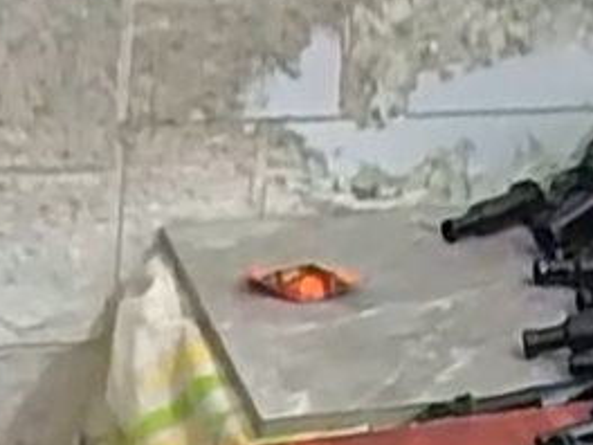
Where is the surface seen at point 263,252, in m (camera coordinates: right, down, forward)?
(-0.018, 0.017, 0.745)

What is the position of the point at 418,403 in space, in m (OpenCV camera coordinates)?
(0.054, 0.080, 0.601)

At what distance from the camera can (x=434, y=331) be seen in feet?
2.197

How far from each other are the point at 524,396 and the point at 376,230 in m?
0.197

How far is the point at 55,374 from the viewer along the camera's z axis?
0.782 meters

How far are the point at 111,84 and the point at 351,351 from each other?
0.190m

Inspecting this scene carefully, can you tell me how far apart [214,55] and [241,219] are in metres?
0.097

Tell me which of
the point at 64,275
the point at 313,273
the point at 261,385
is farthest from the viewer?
the point at 64,275

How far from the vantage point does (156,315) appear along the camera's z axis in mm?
686

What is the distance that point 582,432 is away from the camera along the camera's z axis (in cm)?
55.6

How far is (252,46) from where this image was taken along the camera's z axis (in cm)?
72.6

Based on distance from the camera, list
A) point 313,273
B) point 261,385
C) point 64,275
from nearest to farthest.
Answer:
point 261,385 → point 313,273 → point 64,275

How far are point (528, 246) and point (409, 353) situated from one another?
141mm

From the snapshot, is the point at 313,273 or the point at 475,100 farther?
the point at 475,100

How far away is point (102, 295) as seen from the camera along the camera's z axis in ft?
2.529

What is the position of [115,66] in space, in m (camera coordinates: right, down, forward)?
(-0.092, -0.080, 0.705)

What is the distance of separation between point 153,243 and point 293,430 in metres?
0.218

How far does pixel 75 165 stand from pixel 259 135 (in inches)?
3.94

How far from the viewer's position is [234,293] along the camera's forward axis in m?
0.685

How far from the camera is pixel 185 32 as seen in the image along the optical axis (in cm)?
70.9

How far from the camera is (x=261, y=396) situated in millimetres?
606

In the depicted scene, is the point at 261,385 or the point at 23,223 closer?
the point at 261,385

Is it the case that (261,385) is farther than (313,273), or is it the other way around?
(313,273)
